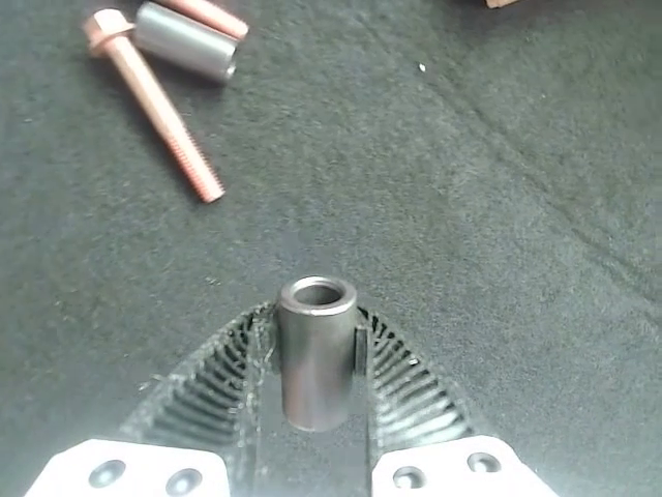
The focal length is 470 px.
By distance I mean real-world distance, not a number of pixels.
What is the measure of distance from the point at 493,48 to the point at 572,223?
8.8 cm

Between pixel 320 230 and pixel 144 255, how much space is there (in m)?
0.071

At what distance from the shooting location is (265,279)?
0.195 metres

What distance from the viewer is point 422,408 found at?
0.301 feet

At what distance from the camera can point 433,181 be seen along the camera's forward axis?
8.16 inches

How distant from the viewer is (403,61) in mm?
203

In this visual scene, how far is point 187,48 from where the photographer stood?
0.177m

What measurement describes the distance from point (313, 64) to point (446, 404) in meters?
0.153

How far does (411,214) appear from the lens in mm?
206

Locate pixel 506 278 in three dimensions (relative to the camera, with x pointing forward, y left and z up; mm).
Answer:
(215, -75, -13)

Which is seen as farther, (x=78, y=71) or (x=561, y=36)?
(x=561, y=36)

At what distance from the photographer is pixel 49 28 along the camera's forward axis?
17.7cm

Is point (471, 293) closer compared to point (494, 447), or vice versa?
point (494, 447)

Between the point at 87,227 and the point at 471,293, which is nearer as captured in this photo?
the point at 87,227

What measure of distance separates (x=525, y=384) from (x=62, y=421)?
198mm

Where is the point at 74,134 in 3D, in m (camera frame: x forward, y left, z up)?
(0.180, 0.103, 0.044)

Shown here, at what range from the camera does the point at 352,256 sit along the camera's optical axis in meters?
0.202

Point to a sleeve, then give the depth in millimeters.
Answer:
(312,367), 119 millimeters
